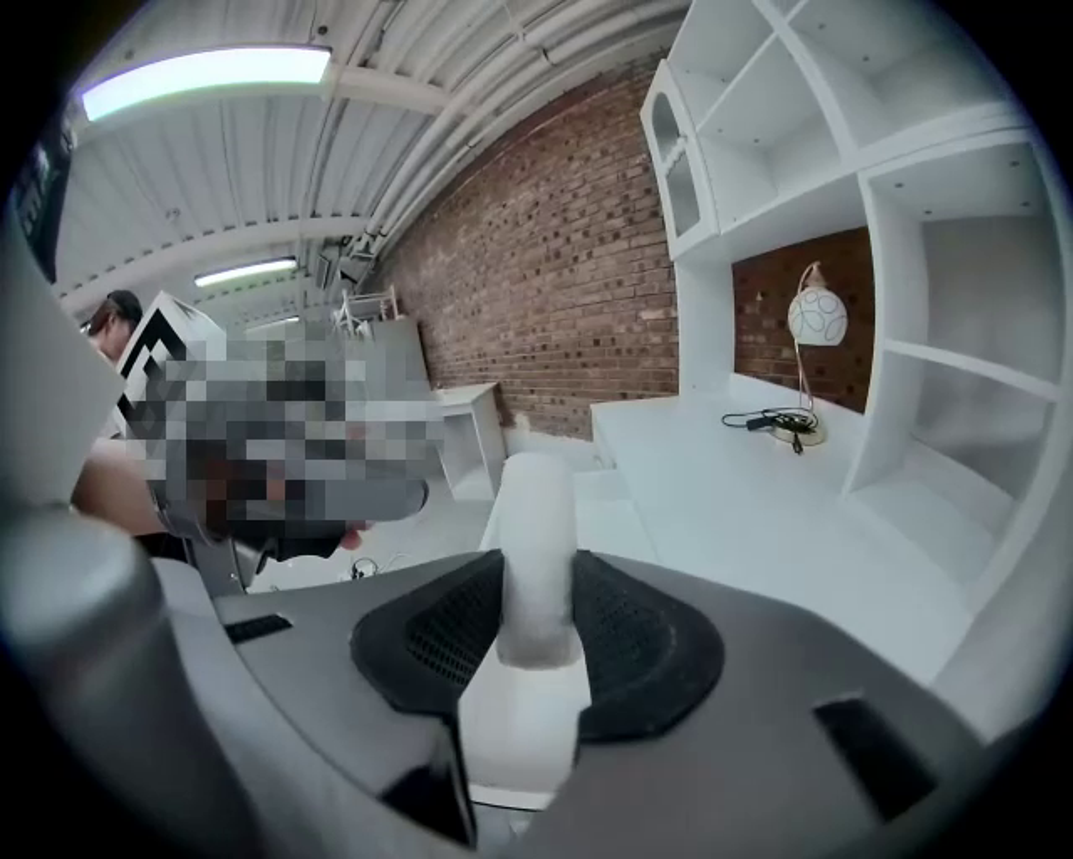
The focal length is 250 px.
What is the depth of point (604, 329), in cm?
129.2
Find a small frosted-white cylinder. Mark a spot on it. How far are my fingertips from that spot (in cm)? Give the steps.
Where the fingertips would meet: at (524, 548), depth ≈ 10.7 cm
Small frosted-white cylinder: at (540, 546), depth ≈ 10.4 cm
Ahead = object depth − fingertip depth = 10.4 − 10.7 = -0.3 cm
Right of the fingertips ≈ 0.7 cm
Down from the fingertips ≈ -0.3 cm
Total distance = √(ahead² + right² + down²) = √((-0.3)² + 0.7² + (-0.3)²) = 0.8 cm
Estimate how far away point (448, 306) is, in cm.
213.0
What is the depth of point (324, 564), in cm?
120.6
